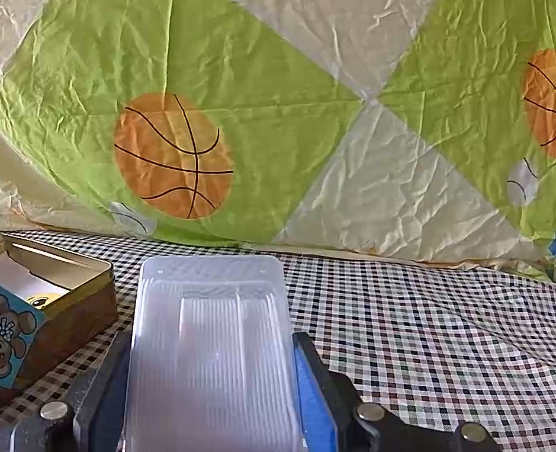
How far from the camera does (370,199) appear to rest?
1.451 feet

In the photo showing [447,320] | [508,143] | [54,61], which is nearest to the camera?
[447,320]

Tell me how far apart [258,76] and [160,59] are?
12.0 cm

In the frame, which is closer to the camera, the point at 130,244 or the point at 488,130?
the point at 488,130

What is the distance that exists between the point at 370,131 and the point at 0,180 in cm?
54.2

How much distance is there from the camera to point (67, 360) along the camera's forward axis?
0.763 ft

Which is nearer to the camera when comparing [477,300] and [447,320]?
[447,320]

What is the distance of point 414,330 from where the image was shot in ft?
1.077

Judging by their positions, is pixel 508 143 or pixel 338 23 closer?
pixel 338 23

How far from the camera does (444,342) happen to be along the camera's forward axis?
0.309m

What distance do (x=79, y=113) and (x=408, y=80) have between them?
416 mm

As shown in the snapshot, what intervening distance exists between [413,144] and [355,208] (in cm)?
11.0

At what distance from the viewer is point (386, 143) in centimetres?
42.2

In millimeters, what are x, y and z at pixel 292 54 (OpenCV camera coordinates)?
(24, -200, 393)

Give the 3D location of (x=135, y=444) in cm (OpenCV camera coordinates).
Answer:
(-3.8, 6.2, 8.4)

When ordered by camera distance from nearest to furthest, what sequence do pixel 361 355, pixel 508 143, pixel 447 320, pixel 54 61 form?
pixel 361 355
pixel 447 320
pixel 54 61
pixel 508 143

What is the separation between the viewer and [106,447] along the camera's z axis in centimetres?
6.8

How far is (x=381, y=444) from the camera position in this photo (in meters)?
0.065

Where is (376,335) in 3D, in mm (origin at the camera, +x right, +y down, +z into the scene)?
(94, 98, 318)

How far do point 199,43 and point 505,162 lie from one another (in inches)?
16.62

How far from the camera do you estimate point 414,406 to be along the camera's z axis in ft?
0.745

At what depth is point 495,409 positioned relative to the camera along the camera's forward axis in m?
0.219

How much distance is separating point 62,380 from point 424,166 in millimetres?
443
